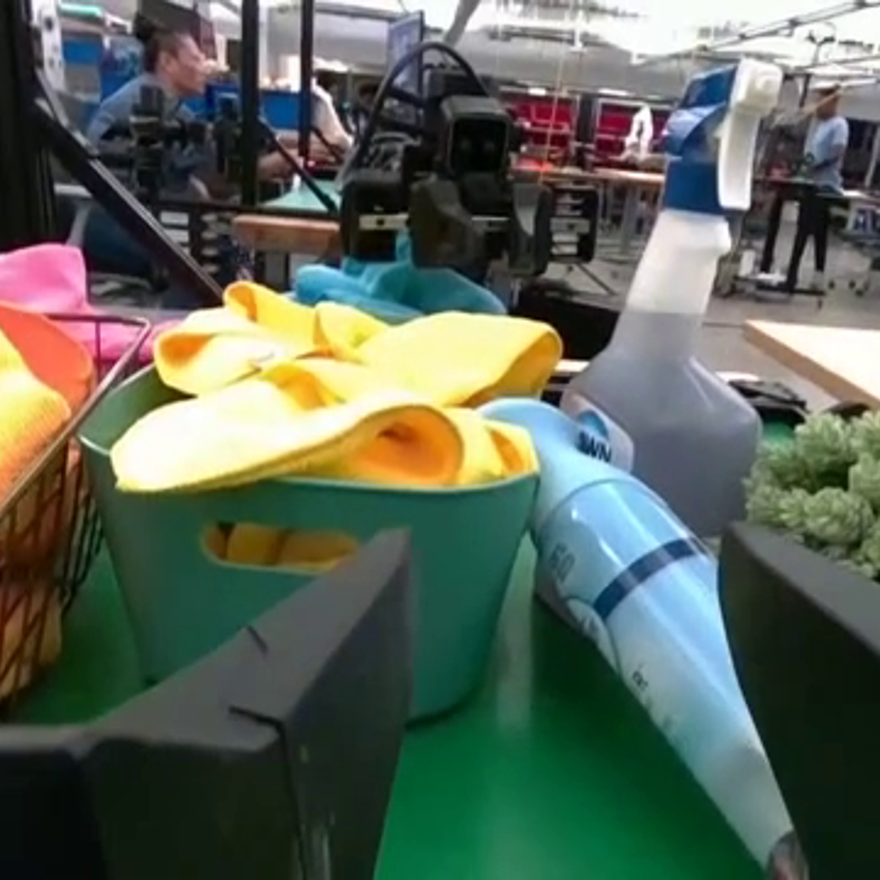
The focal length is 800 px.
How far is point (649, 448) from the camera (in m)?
0.37
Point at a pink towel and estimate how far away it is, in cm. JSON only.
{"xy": [37, 277], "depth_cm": 54.0}
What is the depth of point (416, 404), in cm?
30.5
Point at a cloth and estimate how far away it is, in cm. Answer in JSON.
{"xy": [353, 414], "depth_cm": 29.5}
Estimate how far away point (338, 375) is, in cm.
37.1
